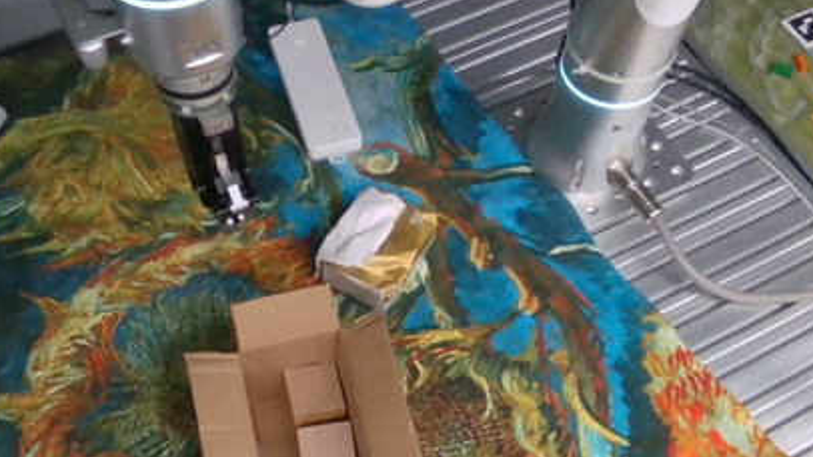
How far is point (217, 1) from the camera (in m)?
0.709
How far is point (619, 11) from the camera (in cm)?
96.6
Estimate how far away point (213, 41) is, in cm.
73.2
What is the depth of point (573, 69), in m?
1.071
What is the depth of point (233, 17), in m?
0.738
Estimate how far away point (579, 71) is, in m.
1.063
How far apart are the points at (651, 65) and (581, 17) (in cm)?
9.4
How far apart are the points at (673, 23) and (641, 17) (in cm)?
4.3
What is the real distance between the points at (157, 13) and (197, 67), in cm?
5.5
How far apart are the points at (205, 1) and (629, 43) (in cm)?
50.0
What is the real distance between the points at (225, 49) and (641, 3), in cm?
44.8
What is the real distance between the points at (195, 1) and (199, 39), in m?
0.033
